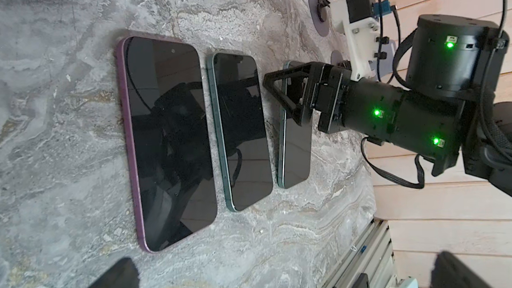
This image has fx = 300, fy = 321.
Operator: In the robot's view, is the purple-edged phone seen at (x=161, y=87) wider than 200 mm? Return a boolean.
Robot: false
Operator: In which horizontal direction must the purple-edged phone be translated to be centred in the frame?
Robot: right
